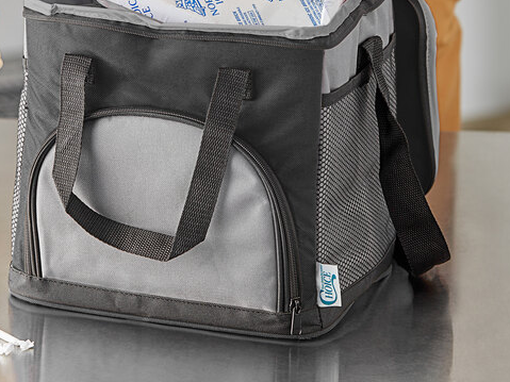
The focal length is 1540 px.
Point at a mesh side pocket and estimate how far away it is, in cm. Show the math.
Location: (352, 183)
Edges: (346, 287), (363, 72)
Size in pixels = sqrt((363 - 346)^2 + (287 - 72)^2) = 216 px
Real size: about 18.2 cm
Depth = focal length * real size / size in pixels = 1540 * 18.2 / 216 = 129.8 cm
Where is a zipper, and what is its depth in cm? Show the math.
Location: (263, 173)
Edges: (33, 163), (295, 237)
Size in pixels = sqrt((295 - 33)^2 + (237 - 163)^2) = 272 px
Real size: about 22.0 cm
Depth = focal length * real size / size in pixels = 1540 * 22.0 / 272 = 124.6 cm
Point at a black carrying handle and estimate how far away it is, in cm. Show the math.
Location: (404, 183)
Edges: (367, 40), (425, 270)
Size in pixels = sqrt((425 - 367)^2 + (270 - 40)^2) = 237 px
Real size: about 20.8 cm
Depth = focal length * real size / size in pixels = 1540 * 20.8 / 237 = 135.2 cm
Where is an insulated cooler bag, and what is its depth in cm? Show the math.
Location: (224, 163)
Edges: (16, 182), (434, 144)
Size in pixels = sqrt((434 - 16)^2 + (182 - 144)^2) = 420 px
Real size: about 34.4 cm
Depth = focal length * real size / size in pixels = 1540 * 34.4 / 420 = 126.1 cm
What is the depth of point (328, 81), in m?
1.236
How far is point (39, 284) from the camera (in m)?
1.312
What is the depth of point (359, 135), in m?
1.309
